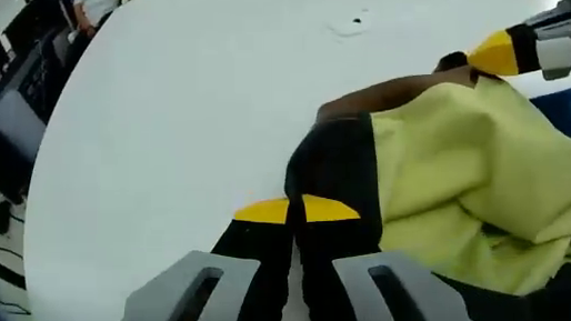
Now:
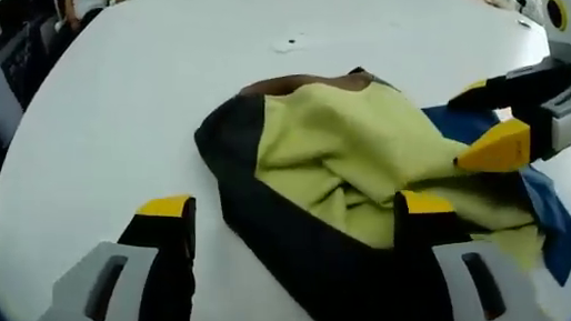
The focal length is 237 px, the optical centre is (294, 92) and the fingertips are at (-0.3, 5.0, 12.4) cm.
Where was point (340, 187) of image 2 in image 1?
[481, 232]
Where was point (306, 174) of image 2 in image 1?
[437, 222]
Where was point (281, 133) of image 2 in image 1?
[405, 166]
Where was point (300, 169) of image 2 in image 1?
[429, 215]
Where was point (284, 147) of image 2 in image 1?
[412, 186]
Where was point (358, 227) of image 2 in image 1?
[507, 279]
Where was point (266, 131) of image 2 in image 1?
[384, 167]
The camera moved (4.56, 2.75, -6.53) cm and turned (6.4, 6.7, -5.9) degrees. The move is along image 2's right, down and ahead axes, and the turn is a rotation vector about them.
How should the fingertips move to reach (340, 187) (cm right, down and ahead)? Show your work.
Match in image 1: (481, 232)
Lens distortion: too large to triangulate
Depth ≈ 15.3 cm
Right of the camera ≈ 3.2 cm
Down from the camera ≈ 6.6 cm
From the fingertips = (right, down, depth) − fingertips = (3.2, 6.6, 15.3) − (-0.3, 5.0, 12.4) = (3.5, 1.6, 2.9) cm
Between the fingers? no
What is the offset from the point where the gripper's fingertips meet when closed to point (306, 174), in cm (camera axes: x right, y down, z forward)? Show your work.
Match in image 1: (437, 222)
Lens distortion: too large to triangulate
Depth ≈ 16.4 cm
Right of the camera ≈ 0.8 cm
Down from the camera ≈ 6.0 cm
From the fingertips = (right, down, depth) − fingertips = (0.8, 6.0, 16.4) − (-0.3, 5.0, 12.4) = (1.1, 1.0, 4.0) cm
Between the fingers? no
